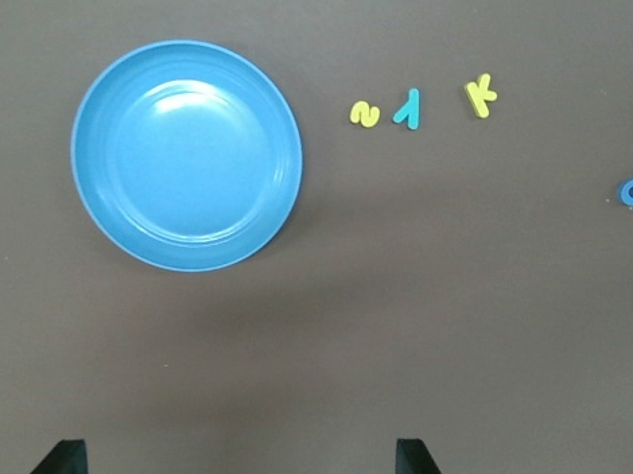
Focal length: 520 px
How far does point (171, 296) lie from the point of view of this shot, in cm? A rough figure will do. 50 centimeters
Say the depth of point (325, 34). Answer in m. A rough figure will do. 0.45 meters
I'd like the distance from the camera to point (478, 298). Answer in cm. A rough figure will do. 53 centimeters
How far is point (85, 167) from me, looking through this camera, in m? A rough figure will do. 0.44 meters
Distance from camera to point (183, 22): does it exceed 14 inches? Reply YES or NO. YES
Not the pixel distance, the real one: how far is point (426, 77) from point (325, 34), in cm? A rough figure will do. 10 centimeters
